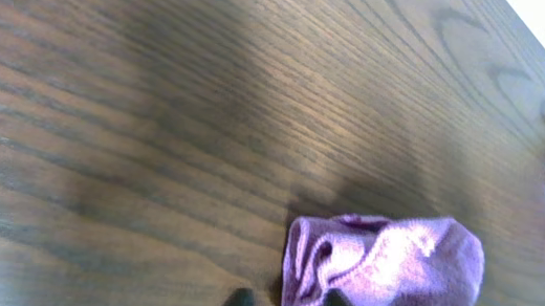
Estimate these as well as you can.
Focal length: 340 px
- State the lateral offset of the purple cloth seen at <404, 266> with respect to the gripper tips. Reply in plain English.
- Close to 62 mm to the right.
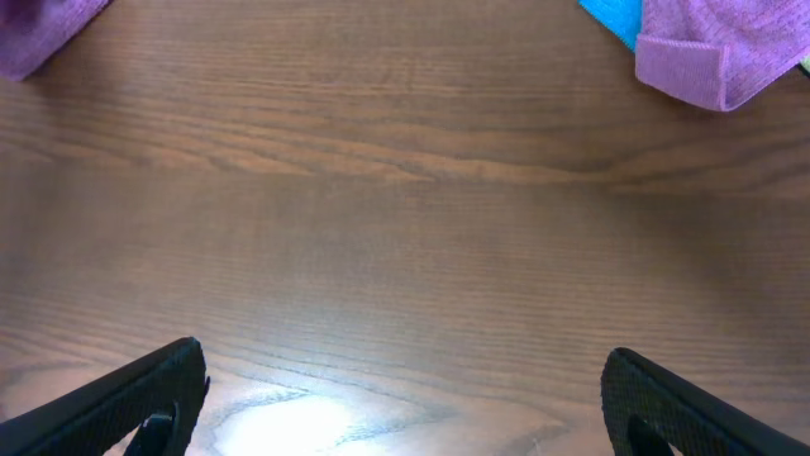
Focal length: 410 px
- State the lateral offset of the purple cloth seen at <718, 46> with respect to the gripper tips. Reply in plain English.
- Close to 232 mm to the right.
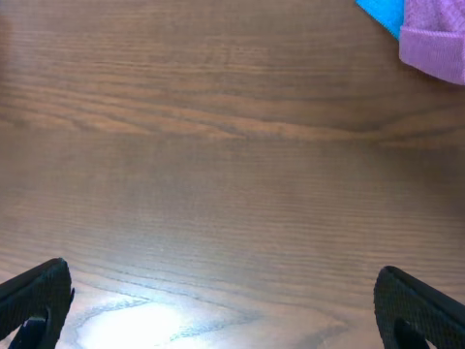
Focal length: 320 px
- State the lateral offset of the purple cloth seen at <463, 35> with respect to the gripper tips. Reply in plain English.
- Close to 231 mm to the right.
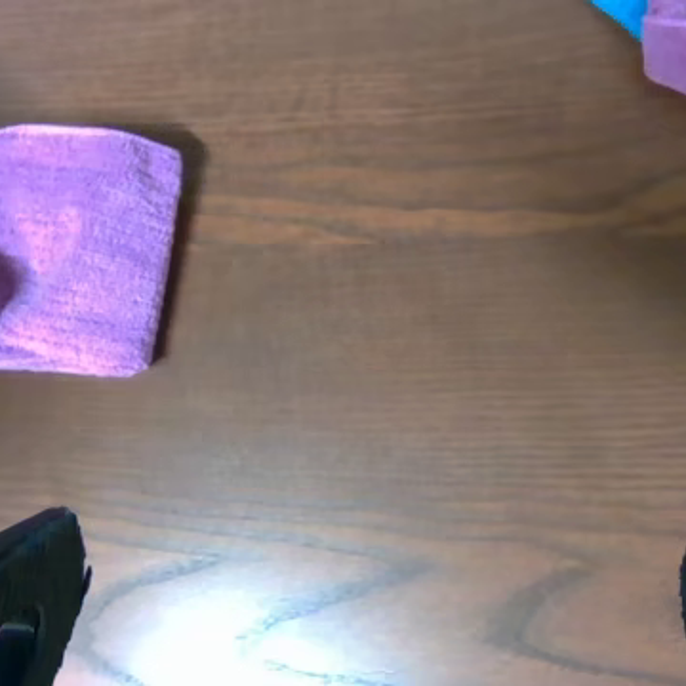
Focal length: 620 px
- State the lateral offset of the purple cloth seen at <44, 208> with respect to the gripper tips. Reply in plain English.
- Close to 199 mm to the left.
